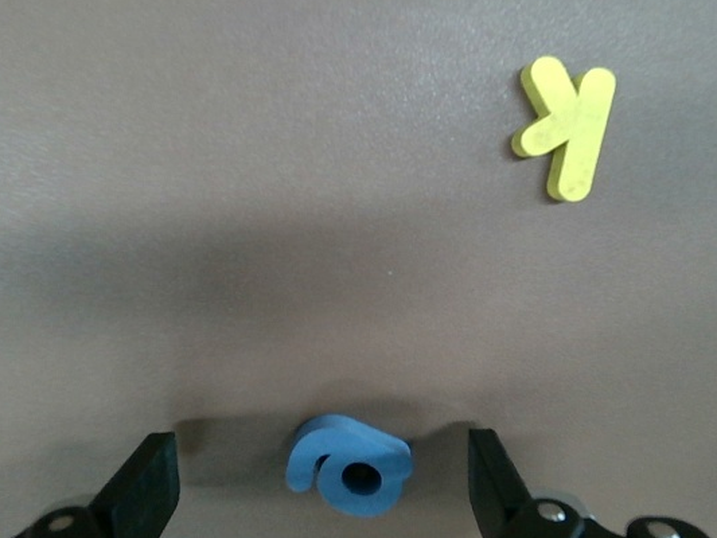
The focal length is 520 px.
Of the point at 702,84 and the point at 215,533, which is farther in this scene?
the point at 215,533

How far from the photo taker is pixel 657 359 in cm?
15.1

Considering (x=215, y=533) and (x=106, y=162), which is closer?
(x=106, y=162)

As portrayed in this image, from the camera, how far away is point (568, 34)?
13.3 cm

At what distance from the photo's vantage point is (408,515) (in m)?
0.159

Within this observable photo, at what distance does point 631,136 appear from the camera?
0.455ft

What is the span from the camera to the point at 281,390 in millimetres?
150

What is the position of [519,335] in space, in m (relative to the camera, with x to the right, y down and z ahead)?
(0.046, 0.019, 0.149)

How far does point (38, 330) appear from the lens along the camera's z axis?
5.72 inches

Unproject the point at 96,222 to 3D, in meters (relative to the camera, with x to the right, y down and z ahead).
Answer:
(-0.071, -0.013, 0.140)

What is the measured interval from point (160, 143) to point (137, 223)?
0.074 ft

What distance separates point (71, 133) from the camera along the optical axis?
13.5cm

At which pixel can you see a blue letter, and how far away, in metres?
[350, 466], 0.153 metres

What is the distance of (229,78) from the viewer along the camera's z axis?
13.3 cm

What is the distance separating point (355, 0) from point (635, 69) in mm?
76

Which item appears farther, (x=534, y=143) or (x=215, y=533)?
(x=215, y=533)

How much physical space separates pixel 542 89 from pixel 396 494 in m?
0.116

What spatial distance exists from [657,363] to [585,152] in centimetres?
6.7
